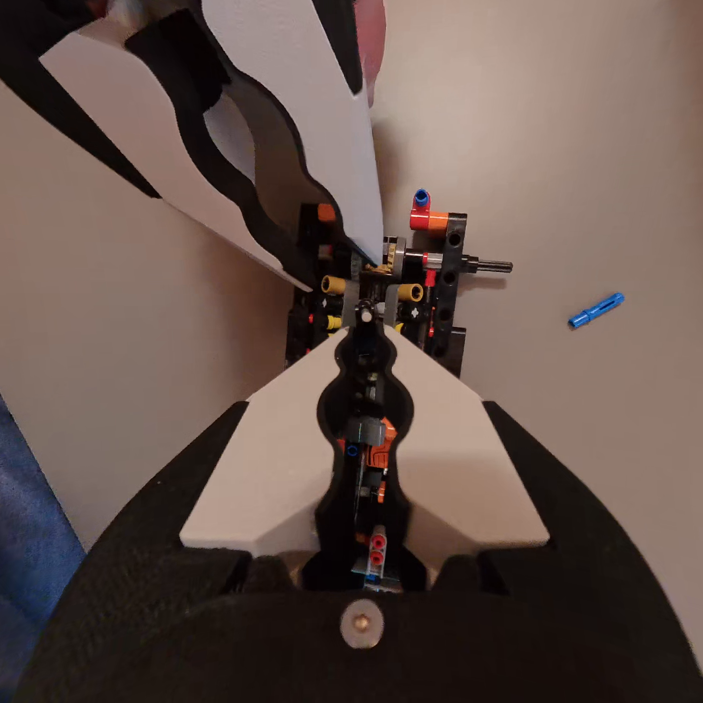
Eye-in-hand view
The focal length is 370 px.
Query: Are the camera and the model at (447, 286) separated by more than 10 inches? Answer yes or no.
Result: no
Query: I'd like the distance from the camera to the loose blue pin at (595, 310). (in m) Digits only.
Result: 0.167
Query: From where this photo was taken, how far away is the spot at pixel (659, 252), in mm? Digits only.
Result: 164
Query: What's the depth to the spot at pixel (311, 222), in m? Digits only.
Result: 0.172
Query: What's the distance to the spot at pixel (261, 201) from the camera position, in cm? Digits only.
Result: 20.1
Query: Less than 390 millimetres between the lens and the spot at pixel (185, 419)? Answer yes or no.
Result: yes
